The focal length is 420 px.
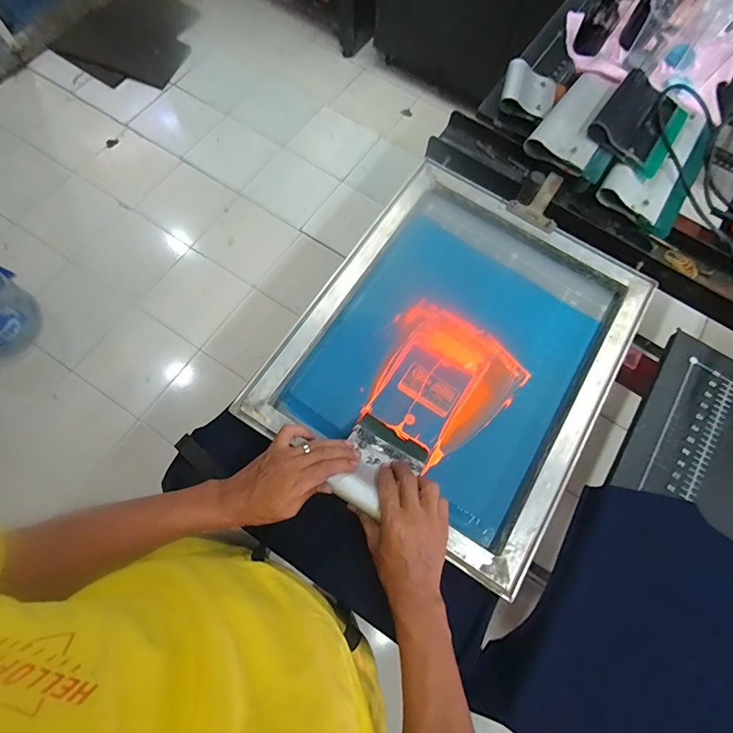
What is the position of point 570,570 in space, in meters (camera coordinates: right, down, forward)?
(0.257, 0.257, 0.527)

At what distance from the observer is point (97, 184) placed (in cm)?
160.1

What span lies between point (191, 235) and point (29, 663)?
64.14 inches

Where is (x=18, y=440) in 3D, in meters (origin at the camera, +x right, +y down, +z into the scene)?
(-1.101, 0.235, 1.323)

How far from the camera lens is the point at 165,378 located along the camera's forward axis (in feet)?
4.502

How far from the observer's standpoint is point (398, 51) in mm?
1735

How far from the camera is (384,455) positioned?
1.729 feet

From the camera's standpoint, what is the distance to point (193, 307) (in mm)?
1468

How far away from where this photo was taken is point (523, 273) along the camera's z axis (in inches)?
26.00

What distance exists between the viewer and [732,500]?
0.567 m

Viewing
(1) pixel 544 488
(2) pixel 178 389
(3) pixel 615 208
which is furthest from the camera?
(2) pixel 178 389

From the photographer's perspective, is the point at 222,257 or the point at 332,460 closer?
the point at 332,460

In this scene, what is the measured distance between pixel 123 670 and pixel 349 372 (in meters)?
0.418

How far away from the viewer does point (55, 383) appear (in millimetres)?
1360

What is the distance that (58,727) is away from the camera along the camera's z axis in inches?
7.16

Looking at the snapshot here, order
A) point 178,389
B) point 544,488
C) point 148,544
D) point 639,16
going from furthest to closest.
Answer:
point 178,389 → point 639,16 → point 544,488 → point 148,544

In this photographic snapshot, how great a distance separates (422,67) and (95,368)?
5.631 feet

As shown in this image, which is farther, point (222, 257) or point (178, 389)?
point (222, 257)

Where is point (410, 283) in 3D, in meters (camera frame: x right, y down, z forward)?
(0.067, -0.127, 0.639)

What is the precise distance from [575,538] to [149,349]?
1.346 meters

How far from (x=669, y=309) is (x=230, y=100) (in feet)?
6.367

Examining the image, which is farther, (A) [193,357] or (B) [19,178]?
(B) [19,178]

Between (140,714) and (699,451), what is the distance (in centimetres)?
68.6
